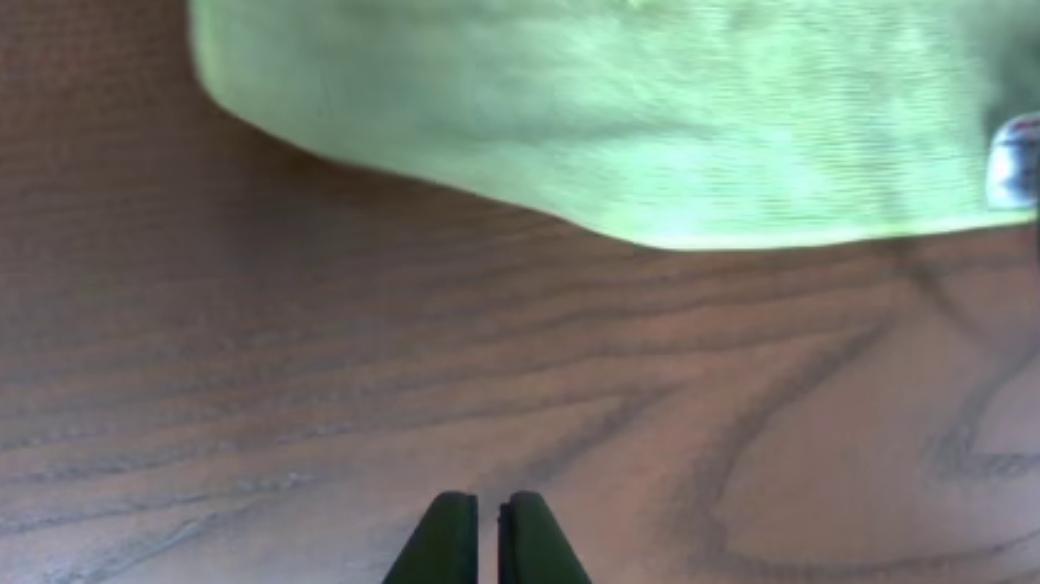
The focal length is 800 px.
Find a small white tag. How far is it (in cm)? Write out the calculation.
Pixel: (1021, 139)
Opposite edges: (1006, 208), (1027, 114)
Apparent span = sqrt((1027 - 1006)^2 + (208 - 114)^2) = 96 px
Actual span ≈ 3.3 cm
Distance from the camera = focal length * actual span / apparent span = 800 * 3.3 / 96 = 27.5 cm
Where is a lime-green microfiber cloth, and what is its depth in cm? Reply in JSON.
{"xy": [686, 23], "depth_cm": 23.4}
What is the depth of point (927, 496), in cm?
24.7
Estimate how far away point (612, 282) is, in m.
0.225
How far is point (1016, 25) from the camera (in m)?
0.269
